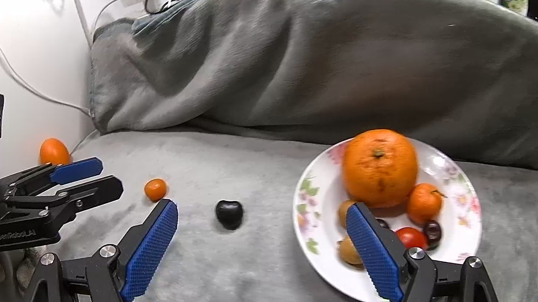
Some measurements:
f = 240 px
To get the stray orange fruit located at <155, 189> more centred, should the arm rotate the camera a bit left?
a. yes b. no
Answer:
a
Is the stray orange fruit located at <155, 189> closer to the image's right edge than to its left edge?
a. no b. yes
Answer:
a
